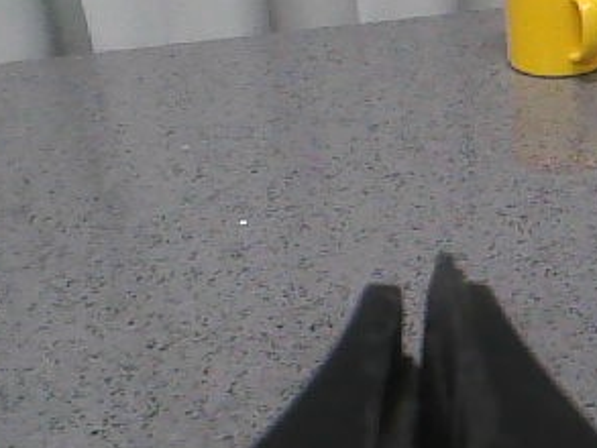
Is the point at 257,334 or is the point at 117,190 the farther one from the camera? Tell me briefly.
The point at 117,190 is further away.
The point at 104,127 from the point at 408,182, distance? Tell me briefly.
Just about 0.213 meters.
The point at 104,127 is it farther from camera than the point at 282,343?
Yes.
